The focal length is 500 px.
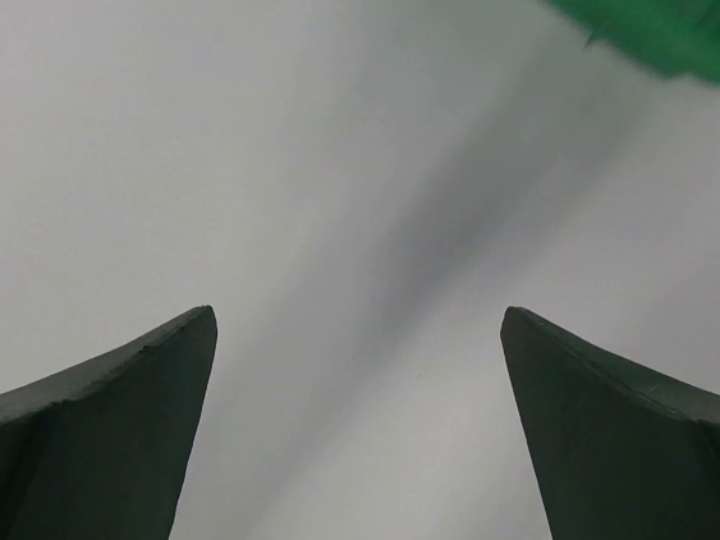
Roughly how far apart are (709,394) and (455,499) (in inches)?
10.23

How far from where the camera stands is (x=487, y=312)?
29.6 centimetres

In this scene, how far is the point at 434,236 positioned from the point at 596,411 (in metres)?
0.208

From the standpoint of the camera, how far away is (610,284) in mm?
287

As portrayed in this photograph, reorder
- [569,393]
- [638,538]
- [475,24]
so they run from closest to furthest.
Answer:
[638,538], [569,393], [475,24]

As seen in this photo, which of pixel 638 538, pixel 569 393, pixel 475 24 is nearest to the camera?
pixel 638 538

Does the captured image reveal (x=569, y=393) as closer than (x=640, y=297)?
Yes

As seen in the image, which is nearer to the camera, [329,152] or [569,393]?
[569,393]

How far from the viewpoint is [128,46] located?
1.005 ft

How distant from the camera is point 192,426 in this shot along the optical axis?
0.132 m

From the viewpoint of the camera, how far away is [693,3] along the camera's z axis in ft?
0.810

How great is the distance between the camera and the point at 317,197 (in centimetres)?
30.0

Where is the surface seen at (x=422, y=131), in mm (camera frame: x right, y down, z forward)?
(37, -82, 289)

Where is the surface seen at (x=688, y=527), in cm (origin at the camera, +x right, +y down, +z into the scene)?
(4.5, 3.5, 6.8)

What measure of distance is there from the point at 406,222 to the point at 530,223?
72mm

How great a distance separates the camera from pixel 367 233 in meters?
0.299

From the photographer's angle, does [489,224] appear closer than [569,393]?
No

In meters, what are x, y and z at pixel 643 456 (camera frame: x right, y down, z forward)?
(0.044, 0.029, 0.076)

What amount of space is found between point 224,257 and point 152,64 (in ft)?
0.421

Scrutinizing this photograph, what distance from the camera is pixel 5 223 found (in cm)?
32.8

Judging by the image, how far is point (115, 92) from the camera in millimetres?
310

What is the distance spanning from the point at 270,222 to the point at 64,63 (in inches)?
6.67

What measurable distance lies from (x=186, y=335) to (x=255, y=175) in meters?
0.194
